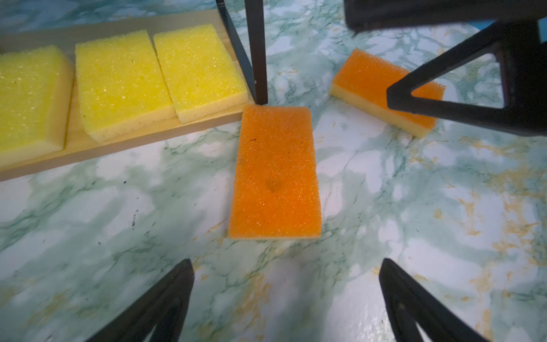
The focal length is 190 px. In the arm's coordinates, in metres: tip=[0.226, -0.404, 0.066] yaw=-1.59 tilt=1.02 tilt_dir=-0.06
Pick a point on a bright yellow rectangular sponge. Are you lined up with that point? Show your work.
Bright yellow rectangular sponge: pixel (206, 84)
Spot straight below the gripper: (279, 275)
Error right in the picture ~ -0.074 m
Error up in the picture ~ 0.147 m
Picture right, in the arm's axes = (cos(yaw), sin(yaw)) = (cos(-1.59), sin(-1.59)) = (-0.019, -1.000)
Picture up, in the arm's axes = (-sin(yaw), cos(yaw)) = (1.000, -0.019)
Move = error right * picture right + error up * picture up = -0.074 * (-0.019, -1.000) + 0.147 * (1.000, -0.019) = (0.148, 0.071) m
Target = tip + move = (0.226, -0.404) + (0.148, 0.071) = (0.374, -0.333) m
Distance to move = sqrt(0.148**2 + 0.071**2) = 0.164 m
Lined up (within 0.02 m)? 0.164 >= 0.02, so no
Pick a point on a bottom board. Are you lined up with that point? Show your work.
Bottom board: pixel (82, 148)
Spot straight below the gripper: (279, 275)
Error right in the picture ~ -0.174 m
Error up in the picture ~ 0.090 m
Picture right, in the arm's axes = (cos(yaw), sin(yaw)) = (cos(-1.59), sin(-1.59)) = (-0.019, -1.000)
Picture up, in the arm's axes = (-sin(yaw), cos(yaw)) = (1.000, -0.019)
Move = error right * picture right + error up * picture up = -0.174 * (-0.019, -1.000) + 0.090 * (1.000, -0.019) = (0.093, 0.172) m
Target = tip + move = (0.226, -0.404) + (0.093, 0.172) = (0.319, -0.232) m
Distance to move = sqrt(0.093**2 + 0.172**2) = 0.196 m
Lined up (within 0.02 m)? 0.196 >= 0.02, so no
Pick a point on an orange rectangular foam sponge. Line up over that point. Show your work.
Orange rectangular foam sponge: pixel (276, 204)
Spot straight below the gripper: (279, 275)
Error right in the picture ~ -0.004 m
Error up in the picture ~ 0.043 m
Picture right, in the arm's axes = (cos(yaw), sin(yaw)) = (cos(-1.59), sin(-1.59)) = (-0.019, -1.000)
Picture up, in the arm's axes = (-sin(yaw), cos(yaw)) = (1.000, -0.019)
Move = error right * picture right + error up * picture up = -0.004 * (-0.019, -1.000) + 0.043 * (1.000, -0.019) = (0.043, 0.003) m
Target = tip + move = (0.226, -0.404) + (0.043, 0.003) = (0.269, -0.401) m
Distance to move = sqrt(0.043**2 + 0.003**2) = 0.043 m
Lined up before the move (within 0.02 m)? 0.043 >= 0.02, so no
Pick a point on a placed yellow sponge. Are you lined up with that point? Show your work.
Placed yellow sponge: pixel (122, 88)
Spot straight below the gripper: (279, 275)
Error right in the picture ~ -0.147 m
Error up in the picture ~ 0.137 m
Picture right, in the arm's axes = (cos(yaw), sin(yaw)) = (cos(-1.59), sin(-1.59)) = (-0.019, -1.000)
Picture up, in the arm's axes = (-sin(yaw), cos(yaw)) = (1.000, -0.019)
Move = error right * picture right + error up * picture up = -0.147 * (-0.019, -1.000) + 0.137 * (1.000, -0.019) = (0.140, 0.144) m
Target = tip + move = (0.226, -0.404) + (0.140, 0.144) = (0.366, -0.260) m
Distance to move = sqrt(0.140**2 + 0.144**2) = 0.201 m
Lined up (within 0.02 m)? 0.201 >= 0.02, so no
